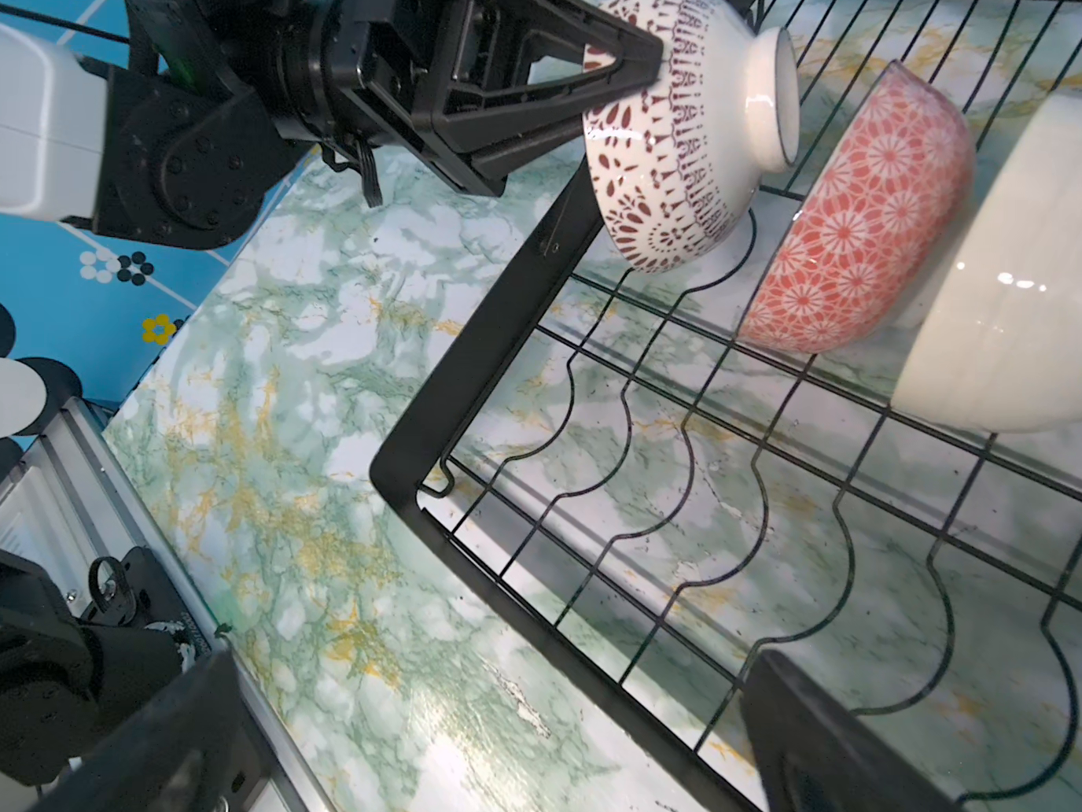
width of the pink bowl?
1. 1.0 cm 2. 2.2 cm 3. 10.3 cm 4. 4.8 cm
4
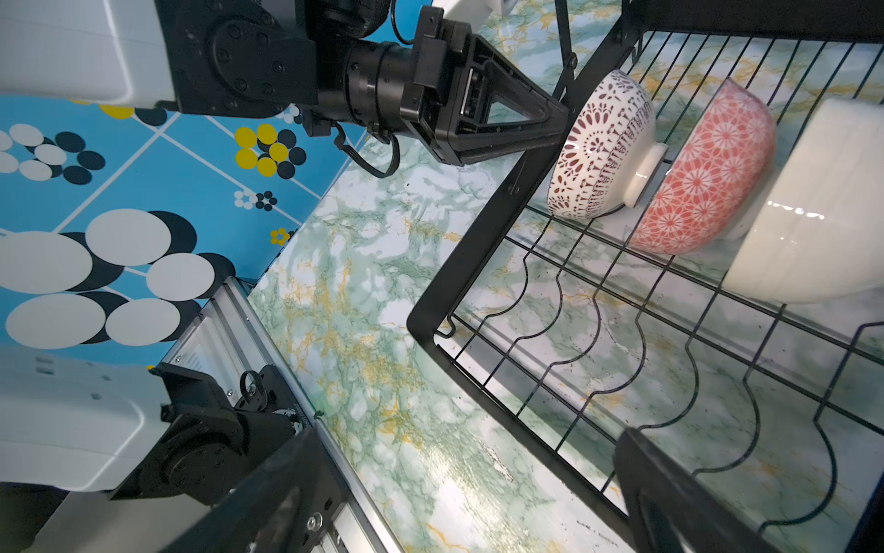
width of the red-brown patterned bowl at (x=725, y=156)?
1. 4.7 cm 2. 6.9 cm
1
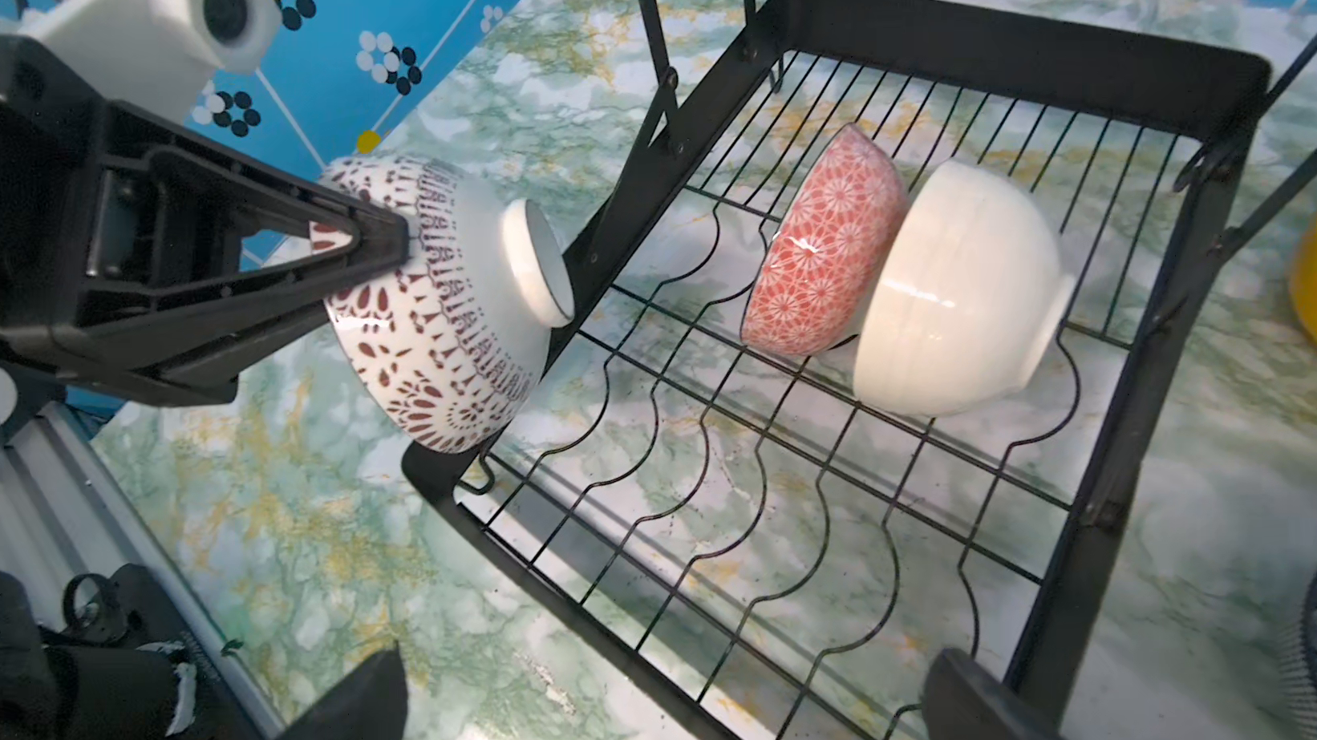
width of the cream bowl at (x=975, y=282)?
1. 14.3 cm 2. 7.5 cm
2
